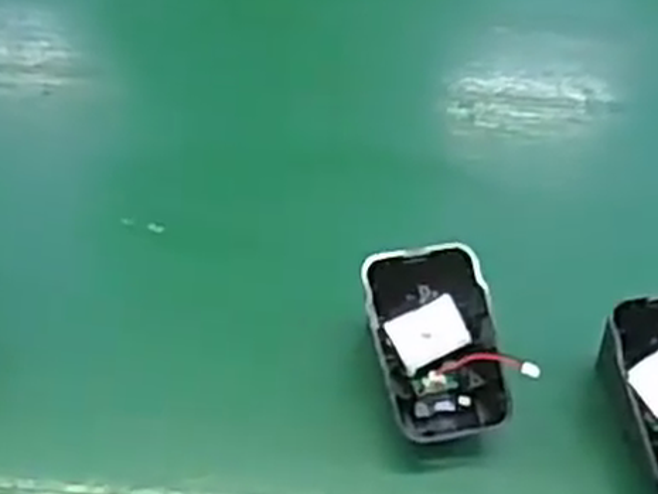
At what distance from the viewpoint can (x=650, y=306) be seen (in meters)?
0.386

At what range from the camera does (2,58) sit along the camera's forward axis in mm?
533

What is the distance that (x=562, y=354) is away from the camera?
43.4 centimetres

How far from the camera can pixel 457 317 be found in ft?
1.298

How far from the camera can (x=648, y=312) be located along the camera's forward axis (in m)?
0.386

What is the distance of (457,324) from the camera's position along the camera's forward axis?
0.395 m

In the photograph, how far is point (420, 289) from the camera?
15.44 inches
